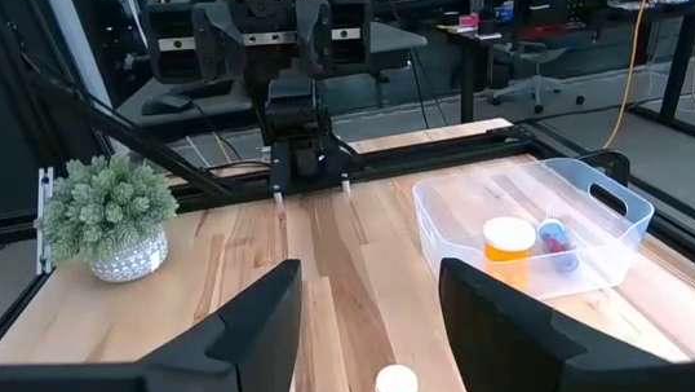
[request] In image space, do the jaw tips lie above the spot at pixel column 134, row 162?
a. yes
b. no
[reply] b
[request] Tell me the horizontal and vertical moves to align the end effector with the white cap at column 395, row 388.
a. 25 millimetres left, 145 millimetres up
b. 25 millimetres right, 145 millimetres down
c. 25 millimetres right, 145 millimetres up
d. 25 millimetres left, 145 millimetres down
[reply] b
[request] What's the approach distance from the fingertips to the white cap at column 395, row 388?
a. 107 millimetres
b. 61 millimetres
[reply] a
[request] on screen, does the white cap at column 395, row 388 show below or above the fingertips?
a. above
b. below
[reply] b
